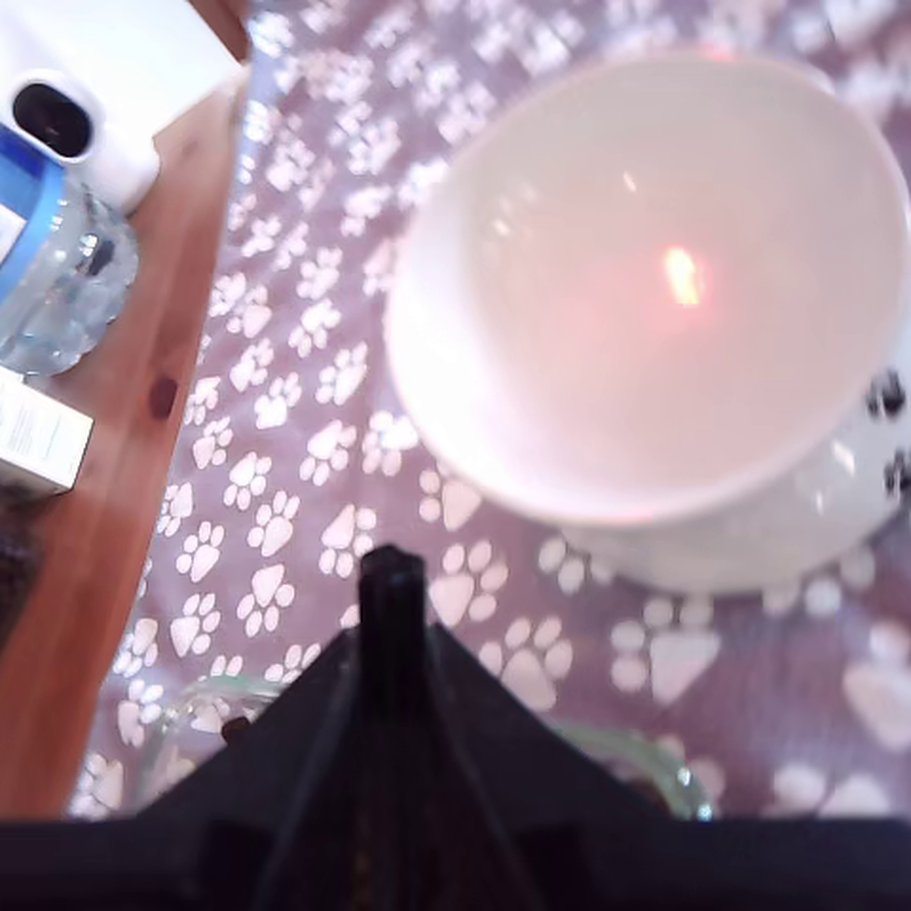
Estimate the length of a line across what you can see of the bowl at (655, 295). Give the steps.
Actual size ≈ 15.0 cm
Edge pixels: (586, 71), (740, 589)
Size in pixels = √((740 − 586)² + (589 − 71)²) = 540 px
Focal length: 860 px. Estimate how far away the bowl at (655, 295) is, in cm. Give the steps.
Depth = focal length × actual size ÷ size in pixels = 860 × 15.0 ÷ 540 = 23.9 cm
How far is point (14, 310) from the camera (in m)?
0.584
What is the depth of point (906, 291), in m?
0.187
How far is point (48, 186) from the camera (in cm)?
58.4
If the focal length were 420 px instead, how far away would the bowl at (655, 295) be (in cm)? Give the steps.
Depth = focal length × actual size ÷ size in pixels = 420 × 15.0 ÷ 540 = 11.7 cm
